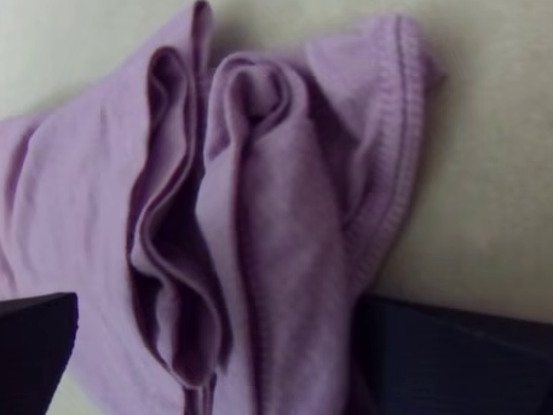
(1) Under 7 inches from the camera, pixel (91, 278)? Answer in JSON.
Solution: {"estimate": true}
(2) Let me check the distance from pixel (418, 165) to pixel (362, 380). (in inches) Answer in JSON.
Solution: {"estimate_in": 2.2}
(3) Out of pixel (46, 177) and pixel (418, 165), which one is the farther away? Answer in JSON.
Solution: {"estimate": "pixel (46, 177)"}
(4) How far off is pixel (405, 196) from whoever took this picture, in inches? Answer in JSON.
Solution: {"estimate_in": 3.9}
(5) Tell me how far into the scene pixel (205, 153) sits, measured from the camera. (in inches) Answer in JSON.
Solution: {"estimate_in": 4.0}
(6) Quick one: depth of pixel (418, 310), in inches? Answer in JSON.
Solution: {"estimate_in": 3.1}
